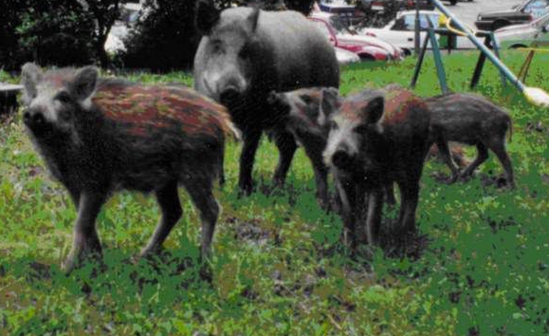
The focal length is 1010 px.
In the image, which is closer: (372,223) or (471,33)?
(372,223)

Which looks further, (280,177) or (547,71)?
(547,71)

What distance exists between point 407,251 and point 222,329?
215 cm

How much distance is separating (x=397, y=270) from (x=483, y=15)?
133 ft

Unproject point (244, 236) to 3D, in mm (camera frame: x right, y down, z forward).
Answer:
(-227, 514, 7563)

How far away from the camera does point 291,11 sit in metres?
10.2

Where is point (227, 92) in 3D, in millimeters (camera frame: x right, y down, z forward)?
(-381, -605, 8122)

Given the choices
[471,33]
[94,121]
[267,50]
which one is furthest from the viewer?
[471,33]

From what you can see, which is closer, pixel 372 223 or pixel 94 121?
pixel 94 121

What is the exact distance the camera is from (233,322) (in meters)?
5.88

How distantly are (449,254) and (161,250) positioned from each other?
7.43ft

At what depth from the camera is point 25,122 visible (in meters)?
5.63

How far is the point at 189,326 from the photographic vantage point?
5669 millimetres

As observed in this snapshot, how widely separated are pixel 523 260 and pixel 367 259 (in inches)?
48.0

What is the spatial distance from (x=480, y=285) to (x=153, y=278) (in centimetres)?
231

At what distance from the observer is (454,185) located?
9.85 metres

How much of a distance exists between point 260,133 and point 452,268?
2348 millimetres

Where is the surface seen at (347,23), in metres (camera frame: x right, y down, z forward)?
(2.36, -4.68, 32.75)

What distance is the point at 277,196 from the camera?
8790 millimetres

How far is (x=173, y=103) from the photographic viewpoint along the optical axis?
6305 mm

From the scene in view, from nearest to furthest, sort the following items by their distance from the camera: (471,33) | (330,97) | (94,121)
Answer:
(94,121) < (330,97) < (471,33)

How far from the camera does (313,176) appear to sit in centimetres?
981

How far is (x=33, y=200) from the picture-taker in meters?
8.13
